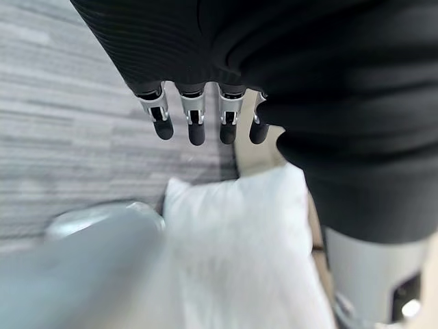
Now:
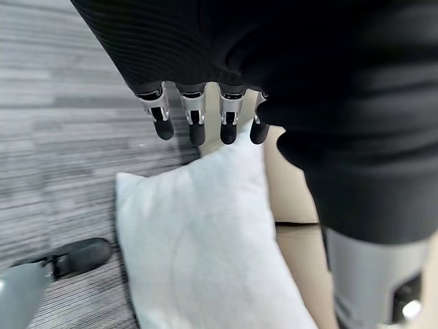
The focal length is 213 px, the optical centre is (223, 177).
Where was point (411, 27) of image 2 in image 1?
on the gripper
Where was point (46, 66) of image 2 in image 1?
hidden
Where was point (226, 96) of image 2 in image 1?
on the gripper
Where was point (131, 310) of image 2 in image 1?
hidden
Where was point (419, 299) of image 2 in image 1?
on the gripper
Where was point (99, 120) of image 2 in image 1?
hidden
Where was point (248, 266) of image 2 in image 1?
[285, 274]
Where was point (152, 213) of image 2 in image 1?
[201, 216]
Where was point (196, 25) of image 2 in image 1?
on the gripper
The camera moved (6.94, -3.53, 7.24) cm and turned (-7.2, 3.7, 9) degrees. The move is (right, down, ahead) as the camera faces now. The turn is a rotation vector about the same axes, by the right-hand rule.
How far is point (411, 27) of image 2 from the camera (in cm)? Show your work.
Same point in image 1: it moves with the camera, so can't triangulate
Depth ≈ 4.0 cm
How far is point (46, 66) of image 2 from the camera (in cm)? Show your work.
Same point in image 1: hidden, so can't triangulate
Depth ≈ 56.0 cm
